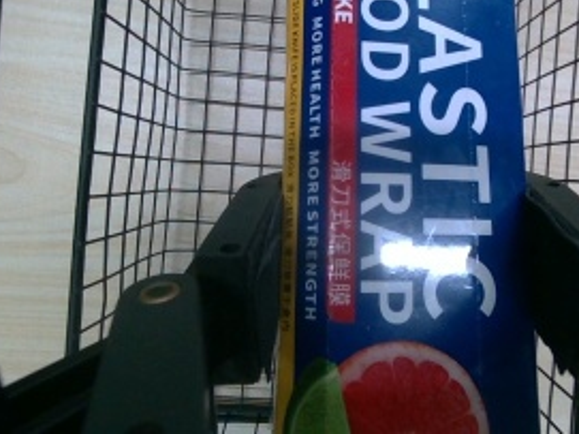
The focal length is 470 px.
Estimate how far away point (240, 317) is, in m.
0.074
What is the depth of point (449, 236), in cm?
8.5
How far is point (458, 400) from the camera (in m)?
0.078
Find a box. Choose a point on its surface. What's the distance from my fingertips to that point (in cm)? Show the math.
Where the fingertips would meet: pixel (394, 208), depth ≈ 11.4 cm
Box: pixel (407, 332), depth ≈ 8.0 cm
Forward = object depth − fingertip depth = 8.0 − 11.4 = -3.4 cm
Right of the fingertips ≈ -0.1 cm
Down from the fingertips ≈ 1.9 cm
Total distance = √(forward² + right² + down²) = √((-3.4)² + (-0.1)² + 1.9²) = 3.9 cm
